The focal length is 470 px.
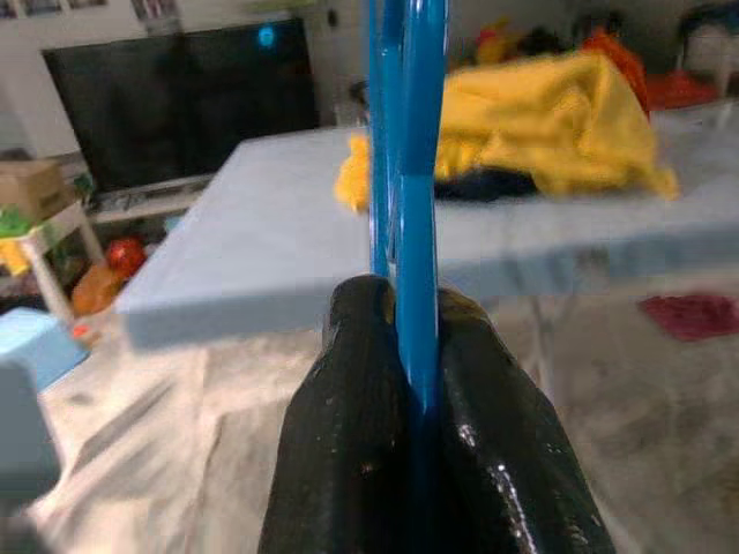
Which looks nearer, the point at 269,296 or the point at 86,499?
the point at 269,296

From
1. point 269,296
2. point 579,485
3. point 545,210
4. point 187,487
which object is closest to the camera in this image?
point 579,485

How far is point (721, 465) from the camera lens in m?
1.001

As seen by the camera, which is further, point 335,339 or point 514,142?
point 514,142

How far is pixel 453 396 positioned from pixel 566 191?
1.514ft

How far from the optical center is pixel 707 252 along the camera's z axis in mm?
385

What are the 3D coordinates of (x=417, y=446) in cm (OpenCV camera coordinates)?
(0.6, 2.4, 6.6)

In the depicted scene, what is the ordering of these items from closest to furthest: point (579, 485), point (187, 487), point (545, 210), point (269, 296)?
1. point (579, 485)
2. point (269, 296)
3. point (545, 210)
4. point (187, 487)

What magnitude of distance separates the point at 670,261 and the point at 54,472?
2.270 ft

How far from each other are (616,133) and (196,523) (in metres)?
1.080

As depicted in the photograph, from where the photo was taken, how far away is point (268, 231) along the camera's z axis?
468 mm

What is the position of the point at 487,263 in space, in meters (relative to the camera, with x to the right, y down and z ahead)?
(0.087, -0.009, 0.365)

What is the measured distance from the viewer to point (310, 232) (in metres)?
0.454

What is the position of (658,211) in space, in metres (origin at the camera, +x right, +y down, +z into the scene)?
(0.251, -0.057, 0.418)

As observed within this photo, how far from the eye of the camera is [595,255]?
37.3cm

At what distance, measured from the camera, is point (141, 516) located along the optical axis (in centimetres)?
105.1

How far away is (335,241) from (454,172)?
0.516 feet

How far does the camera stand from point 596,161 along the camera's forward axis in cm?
45.3

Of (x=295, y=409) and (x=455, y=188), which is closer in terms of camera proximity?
(x=295, y=409)

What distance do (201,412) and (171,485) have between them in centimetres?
23.7

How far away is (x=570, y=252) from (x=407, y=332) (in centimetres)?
33.7

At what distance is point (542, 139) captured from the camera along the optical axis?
0.474 meters

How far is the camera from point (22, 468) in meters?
0.536
